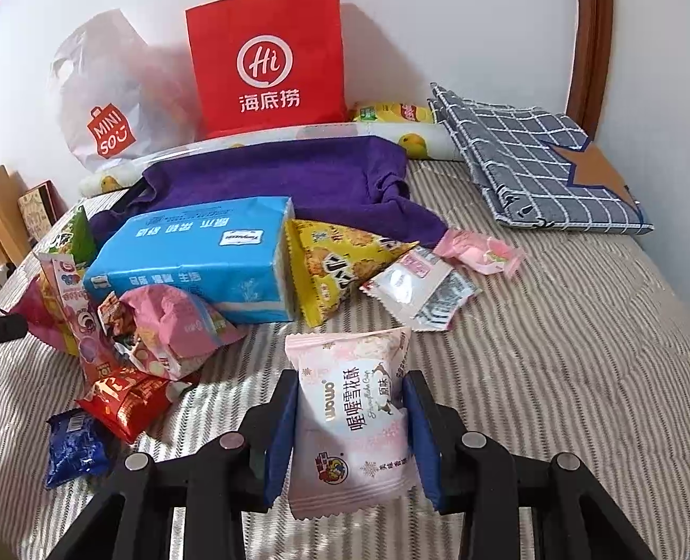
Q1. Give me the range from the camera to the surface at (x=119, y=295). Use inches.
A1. 7.5 in.

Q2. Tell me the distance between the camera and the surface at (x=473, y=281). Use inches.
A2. 9.7 in.

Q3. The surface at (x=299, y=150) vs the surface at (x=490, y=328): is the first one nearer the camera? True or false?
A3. False.

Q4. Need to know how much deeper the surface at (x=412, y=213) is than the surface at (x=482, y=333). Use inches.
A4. 2.6 in.

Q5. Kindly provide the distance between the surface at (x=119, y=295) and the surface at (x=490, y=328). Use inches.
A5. 10.4 in.

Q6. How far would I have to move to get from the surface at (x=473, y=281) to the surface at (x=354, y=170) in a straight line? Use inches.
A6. 8.8 in.

